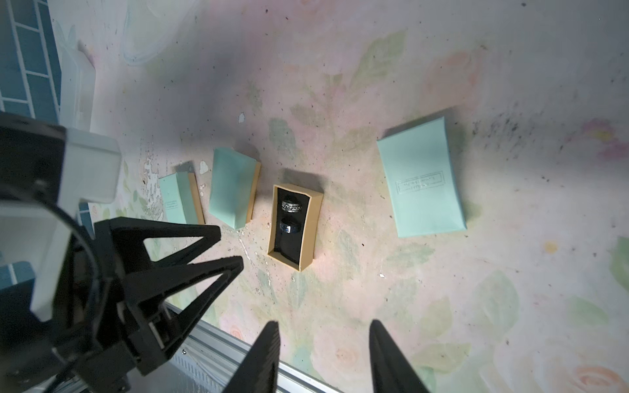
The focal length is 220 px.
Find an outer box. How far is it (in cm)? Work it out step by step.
Position in the image: (179, 199)
Opposite edges: (162, 204), (198, 196)
Span in the image = sqrt((198 - 162)^2 + (204 - 196)^2) = 37 px
Real span ≈ 5.5 cm
Distance = focal length * real span / span in the image = 220 * 5.5 / 37 = 32.7 cm
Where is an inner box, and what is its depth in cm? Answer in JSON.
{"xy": [309, 231], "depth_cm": 23.3}
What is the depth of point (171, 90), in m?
0.333
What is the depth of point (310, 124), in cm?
23.1
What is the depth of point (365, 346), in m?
0.239
